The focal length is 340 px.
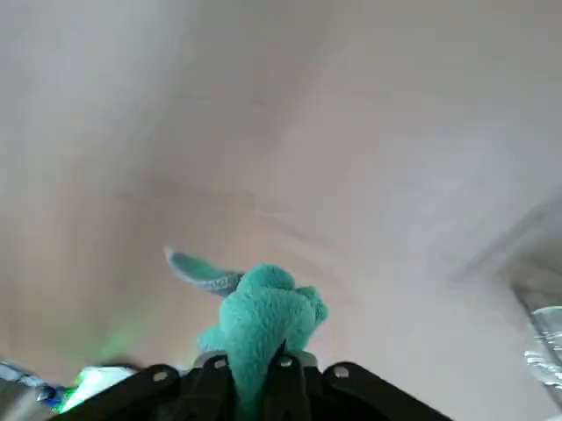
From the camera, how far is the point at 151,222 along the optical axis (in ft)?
1.452

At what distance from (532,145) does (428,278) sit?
165mm

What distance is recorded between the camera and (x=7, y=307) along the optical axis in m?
0.658

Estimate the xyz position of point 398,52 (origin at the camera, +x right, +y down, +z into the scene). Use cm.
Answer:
(9.4, -13.0, 27.4)

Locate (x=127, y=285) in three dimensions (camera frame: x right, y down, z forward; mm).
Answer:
(-238, 114, 522)

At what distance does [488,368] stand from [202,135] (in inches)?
17.16

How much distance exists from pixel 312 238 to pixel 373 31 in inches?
8.41

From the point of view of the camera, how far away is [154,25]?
1.037 feet

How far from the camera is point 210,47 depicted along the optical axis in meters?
0.313

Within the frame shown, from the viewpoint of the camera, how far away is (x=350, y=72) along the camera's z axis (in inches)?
11.46

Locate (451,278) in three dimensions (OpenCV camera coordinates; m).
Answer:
(0.182, 0.072, 0.363)

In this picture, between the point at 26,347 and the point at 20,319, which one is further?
the point at 26,347

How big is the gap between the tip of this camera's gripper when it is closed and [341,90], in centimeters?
22.6

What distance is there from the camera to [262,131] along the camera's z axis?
0.339m

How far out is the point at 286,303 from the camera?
140 mm

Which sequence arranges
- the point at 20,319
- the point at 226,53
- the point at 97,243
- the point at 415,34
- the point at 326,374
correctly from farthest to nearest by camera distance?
1. the point at 20,319
2. the point at 97,243
3. the point at 226,53
4. the point at 415,34
5. the point at 326,374

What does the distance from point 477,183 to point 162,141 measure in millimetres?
322

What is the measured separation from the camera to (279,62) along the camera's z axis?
0.994 ft

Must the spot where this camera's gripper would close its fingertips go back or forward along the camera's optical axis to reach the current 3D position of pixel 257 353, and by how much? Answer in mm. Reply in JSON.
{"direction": "back", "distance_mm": 35}

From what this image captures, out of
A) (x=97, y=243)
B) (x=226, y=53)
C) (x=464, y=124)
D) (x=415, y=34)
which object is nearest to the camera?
(x=415, y=34)

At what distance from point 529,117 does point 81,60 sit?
426 mm

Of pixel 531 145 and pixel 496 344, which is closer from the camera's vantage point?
pixel 531 145

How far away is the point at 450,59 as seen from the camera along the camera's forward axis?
0.267m

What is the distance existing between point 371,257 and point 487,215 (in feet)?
0.400

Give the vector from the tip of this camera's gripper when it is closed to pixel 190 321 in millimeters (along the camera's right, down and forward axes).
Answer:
(-134, 115, 368)

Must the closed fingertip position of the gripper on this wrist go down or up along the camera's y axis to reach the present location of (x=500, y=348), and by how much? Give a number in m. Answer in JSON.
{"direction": "down", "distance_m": 0.105}

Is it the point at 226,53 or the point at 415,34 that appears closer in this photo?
the point at 415,34
